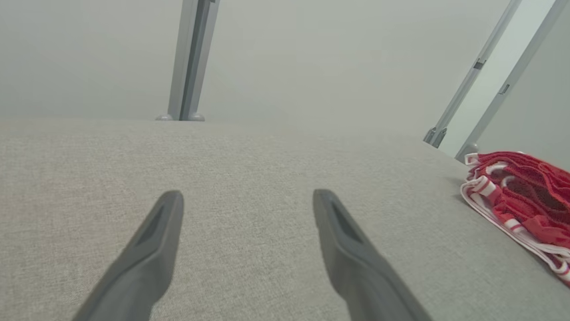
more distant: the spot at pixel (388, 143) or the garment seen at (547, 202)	spot at pixel (388, 143)
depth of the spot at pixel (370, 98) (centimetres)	98
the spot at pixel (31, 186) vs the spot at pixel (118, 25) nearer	spot at pixel (31, 186)
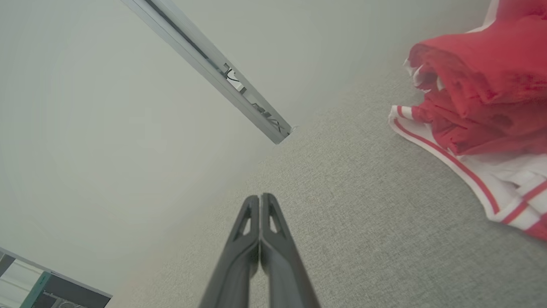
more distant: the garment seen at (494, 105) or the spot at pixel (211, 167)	spot at pixel (211, 167)
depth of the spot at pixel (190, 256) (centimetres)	40
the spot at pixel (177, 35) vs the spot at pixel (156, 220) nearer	spot at pixel (177, 35)
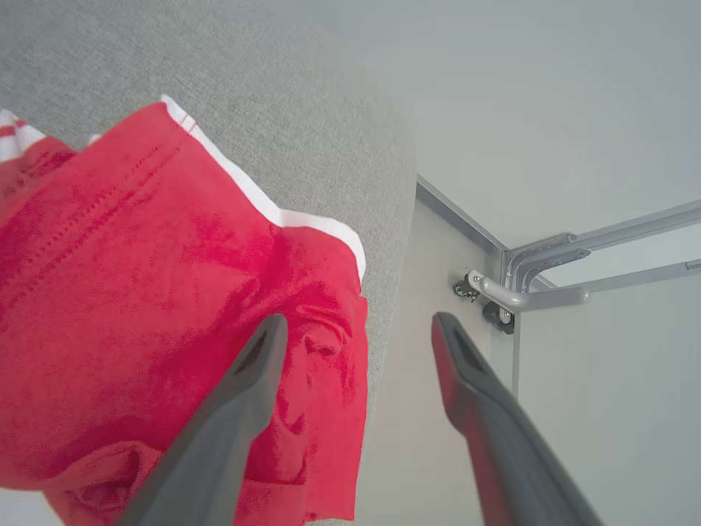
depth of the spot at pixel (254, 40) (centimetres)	30
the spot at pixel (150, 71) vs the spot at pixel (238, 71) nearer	spot at pixel (150, 71)
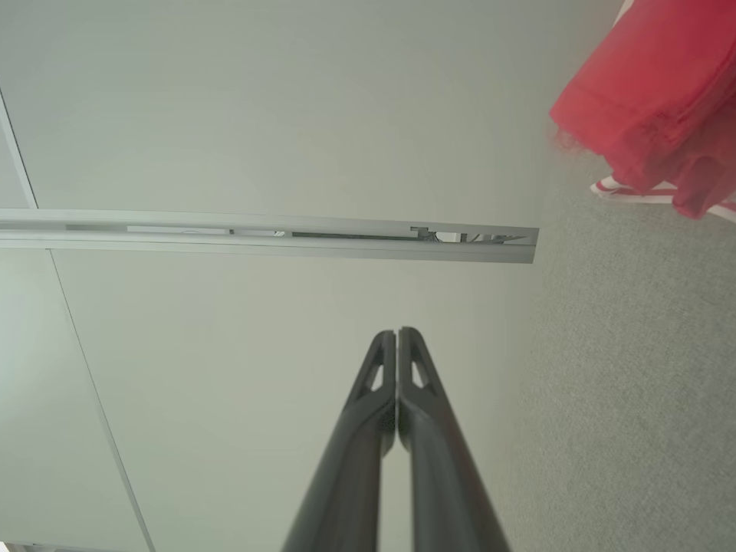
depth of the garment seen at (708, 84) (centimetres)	12
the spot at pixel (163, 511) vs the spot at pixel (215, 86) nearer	spot at pixel (215, 86)
